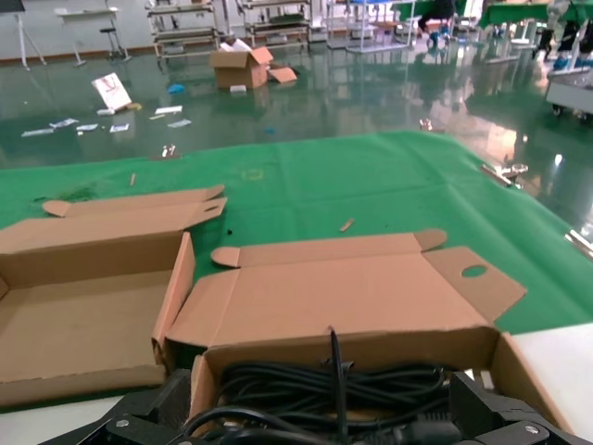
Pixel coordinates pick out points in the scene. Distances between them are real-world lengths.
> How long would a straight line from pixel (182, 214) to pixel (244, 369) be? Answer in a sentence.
The vector from pixel (182, 214) to pixel (244, 369) has a length of 30.6 cm.
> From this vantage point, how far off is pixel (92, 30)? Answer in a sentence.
The range from the camera to pixel (92, 30) is 621.9 cm.
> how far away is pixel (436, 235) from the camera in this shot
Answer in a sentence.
Looking through the camera, pixel (436, 235) is about 48.8 cm away.
